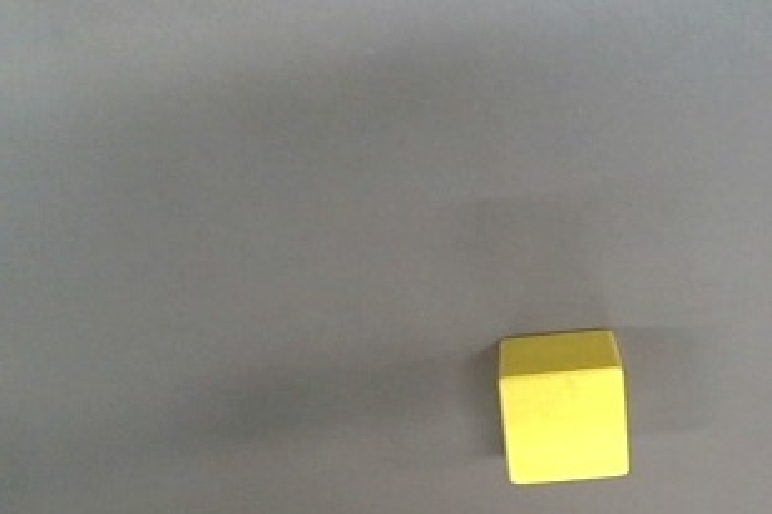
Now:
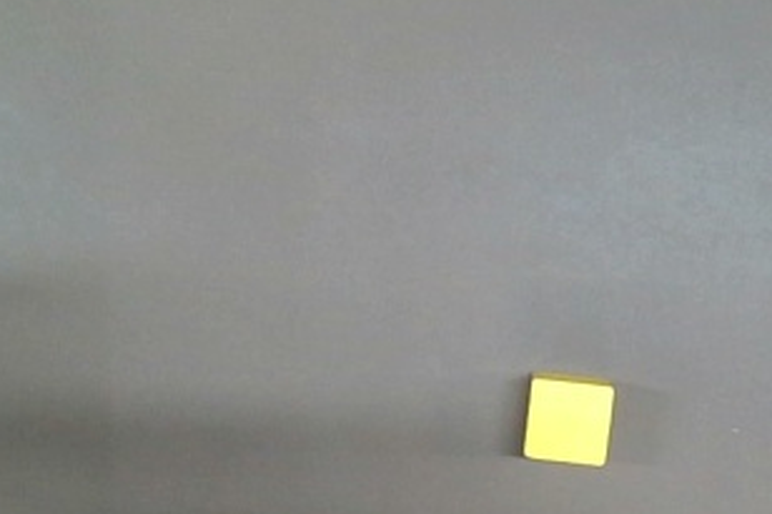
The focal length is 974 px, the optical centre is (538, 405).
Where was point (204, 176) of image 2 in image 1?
out of view
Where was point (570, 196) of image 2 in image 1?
[498, 64]
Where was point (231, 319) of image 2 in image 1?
[58, 345]
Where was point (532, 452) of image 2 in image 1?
[519, 465]
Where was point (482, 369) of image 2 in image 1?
[426, 346]
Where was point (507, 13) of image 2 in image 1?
out of view
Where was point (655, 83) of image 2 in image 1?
out of view
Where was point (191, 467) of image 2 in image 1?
out of view
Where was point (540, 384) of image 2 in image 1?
[509, 373]
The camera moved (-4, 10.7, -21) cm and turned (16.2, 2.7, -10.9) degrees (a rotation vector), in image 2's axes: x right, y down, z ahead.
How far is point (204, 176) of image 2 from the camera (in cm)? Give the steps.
Same point in image 1: out of view, so can't triangulate
Estimated depth ≈ 61.8 cm
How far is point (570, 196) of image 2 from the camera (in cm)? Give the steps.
Same point in image 1: (498, 64)
Lens distortion: small
With the camera's turn undone = (498, 64) rotated by (-16.2, -2.7, 10.9) degrees = (492, 345)
Parallax in y = 345 − 196 = 149 px
Pixels from centre = 345 − 405 = -60 px
Depth = (focal length × move down − pixels from centre × move ahead) / parallax = (974 × 10.7 − (-60) × (-21)) / 149 = (10421.8 − 1260) / 149 = 9161.8 / 149 = 61.5 cm
